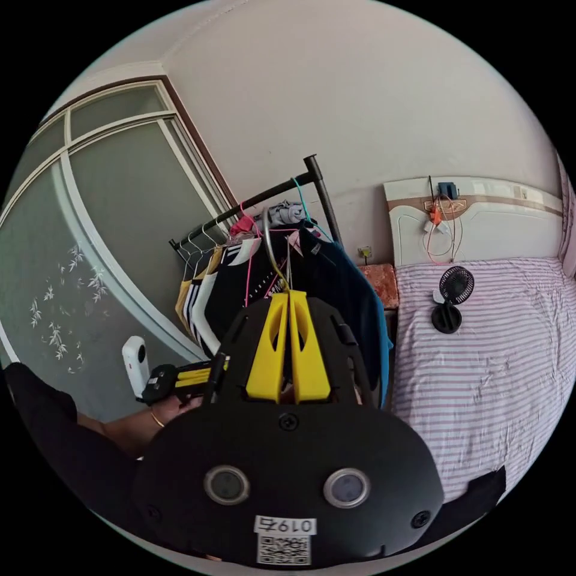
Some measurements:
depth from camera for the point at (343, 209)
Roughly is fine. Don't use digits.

one hundred sixteen centimetres

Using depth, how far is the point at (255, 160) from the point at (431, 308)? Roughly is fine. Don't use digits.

one hundred fifty-six centimetres

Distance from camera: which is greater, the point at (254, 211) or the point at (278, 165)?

the point at (254, 211)

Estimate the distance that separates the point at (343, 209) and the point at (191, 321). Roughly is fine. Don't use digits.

one hundred twenty-four centimetres

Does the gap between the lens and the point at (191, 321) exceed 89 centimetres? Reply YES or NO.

NO

